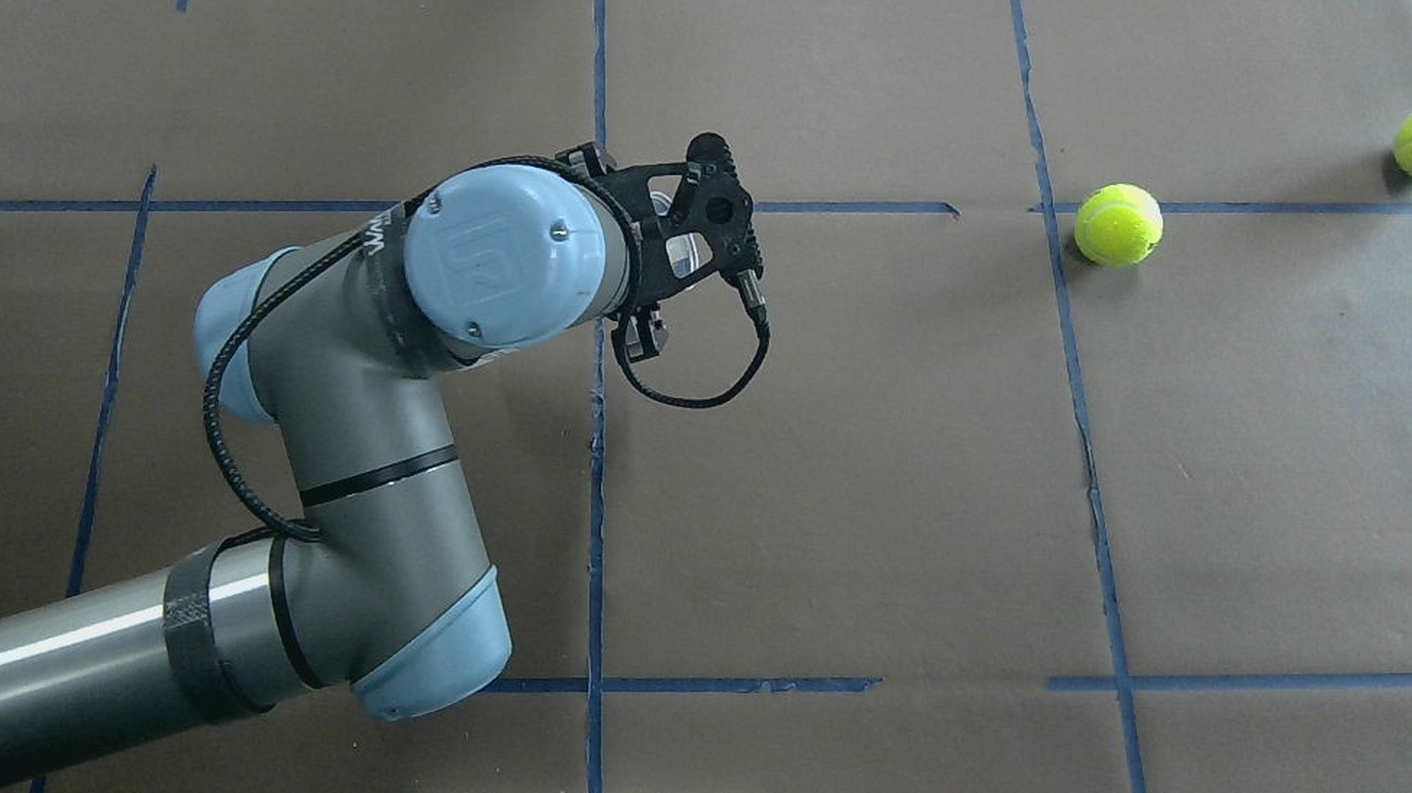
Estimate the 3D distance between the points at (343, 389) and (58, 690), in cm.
17.7
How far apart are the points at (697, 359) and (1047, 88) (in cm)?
42.4
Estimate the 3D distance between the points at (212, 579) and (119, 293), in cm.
49.5
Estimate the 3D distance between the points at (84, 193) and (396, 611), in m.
0.64
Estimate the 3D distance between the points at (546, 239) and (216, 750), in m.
0.54
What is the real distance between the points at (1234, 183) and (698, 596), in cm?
61.0
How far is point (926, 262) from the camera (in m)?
0.89
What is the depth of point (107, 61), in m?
0.94
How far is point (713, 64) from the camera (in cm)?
95.2
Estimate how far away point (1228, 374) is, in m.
0.85
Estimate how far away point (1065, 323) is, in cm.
86.0
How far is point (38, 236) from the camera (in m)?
0.89
